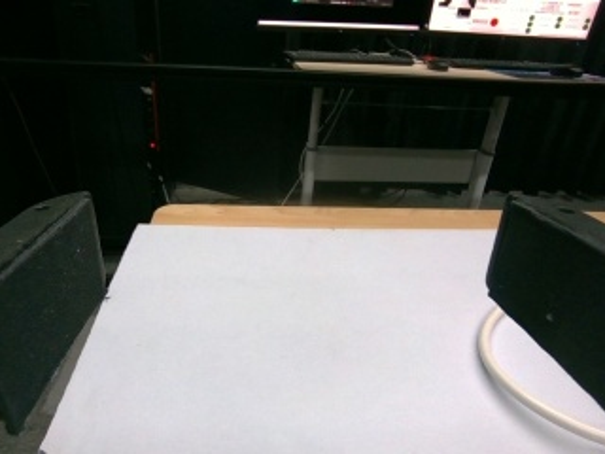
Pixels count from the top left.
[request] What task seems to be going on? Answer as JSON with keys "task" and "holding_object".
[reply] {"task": "unclear, gripper open over a mostly empty white surface", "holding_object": false}
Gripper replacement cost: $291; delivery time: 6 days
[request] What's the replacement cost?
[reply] It's $291.
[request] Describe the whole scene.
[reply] Two dark gripper jaws are open over a white sheet on a light wooden table, with a pale cable curving in at the right. Behind it, in a dark room, is another desk with screens and keyboards. A small red light glows on the left.
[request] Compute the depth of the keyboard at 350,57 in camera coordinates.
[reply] Its depth is about 144.0 cm.
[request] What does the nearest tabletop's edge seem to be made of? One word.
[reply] Wood
